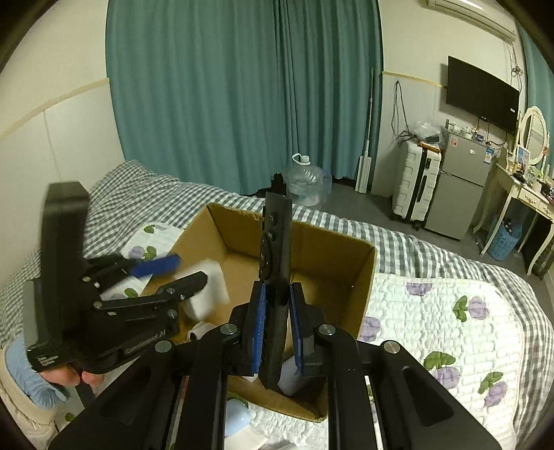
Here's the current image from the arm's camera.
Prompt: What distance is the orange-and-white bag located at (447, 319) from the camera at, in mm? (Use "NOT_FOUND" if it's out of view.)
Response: NOT_FOUND

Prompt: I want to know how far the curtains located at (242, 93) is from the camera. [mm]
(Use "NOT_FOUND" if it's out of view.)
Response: 1316

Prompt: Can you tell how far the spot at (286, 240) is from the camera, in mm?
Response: 117

